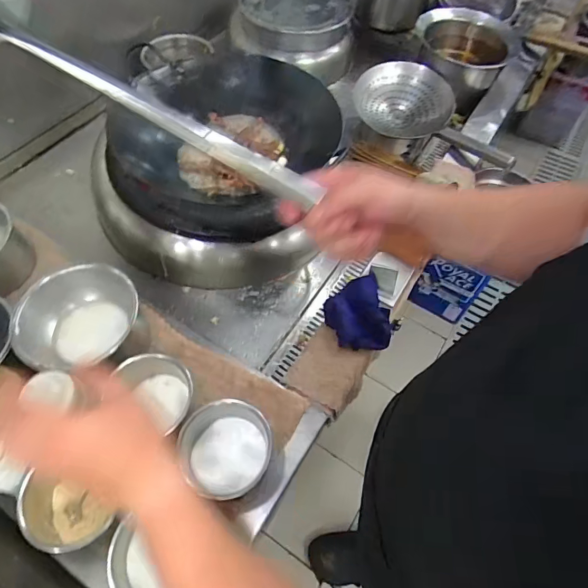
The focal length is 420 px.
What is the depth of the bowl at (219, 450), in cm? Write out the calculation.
Edges: (224, 399), (224, 501)
True size ≈ 14.2 cm
Apparent size = 501 - 399 = 102 px
Distance from the camera = focal length * true size / apparent size = 420 * 14.2 / 102 = 58.5 cm
